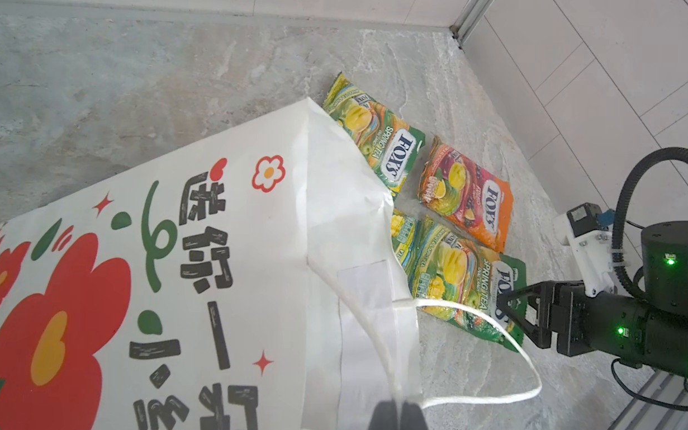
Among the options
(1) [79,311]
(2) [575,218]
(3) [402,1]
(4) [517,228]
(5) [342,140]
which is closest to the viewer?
(5) [342,140]

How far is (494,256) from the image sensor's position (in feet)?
1.740

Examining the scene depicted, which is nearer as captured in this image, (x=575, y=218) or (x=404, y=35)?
(x=575, y=218)

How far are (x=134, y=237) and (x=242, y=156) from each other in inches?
2.77

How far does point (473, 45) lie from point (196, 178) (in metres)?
0.754

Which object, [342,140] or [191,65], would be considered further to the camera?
[191,65]

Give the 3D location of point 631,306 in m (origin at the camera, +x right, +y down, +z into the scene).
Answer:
(0.258, 0.077, 0.304)

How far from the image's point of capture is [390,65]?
2.112 feet

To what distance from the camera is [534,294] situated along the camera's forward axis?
396 mm

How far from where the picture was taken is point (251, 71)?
534mm

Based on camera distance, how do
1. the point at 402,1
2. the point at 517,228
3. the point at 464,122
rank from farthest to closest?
the point at 402,1, the point at 464,122, the point at 517,228

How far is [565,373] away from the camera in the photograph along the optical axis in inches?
19.53

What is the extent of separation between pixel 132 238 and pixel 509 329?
1.420 feet

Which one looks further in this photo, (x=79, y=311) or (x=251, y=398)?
(x=79, y=311)

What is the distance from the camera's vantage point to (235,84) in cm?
51.7

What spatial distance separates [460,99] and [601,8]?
26.4 cm

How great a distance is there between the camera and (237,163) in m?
0.193

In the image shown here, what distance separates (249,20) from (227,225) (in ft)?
1.588

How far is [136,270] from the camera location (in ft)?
0.661

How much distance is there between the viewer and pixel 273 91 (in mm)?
532

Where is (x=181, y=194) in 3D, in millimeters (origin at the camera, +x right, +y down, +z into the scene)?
(-81, -10, 205)

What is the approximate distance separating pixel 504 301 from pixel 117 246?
0.382m

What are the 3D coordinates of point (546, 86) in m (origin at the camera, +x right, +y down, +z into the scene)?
(0.389, -0.230, 0.660)
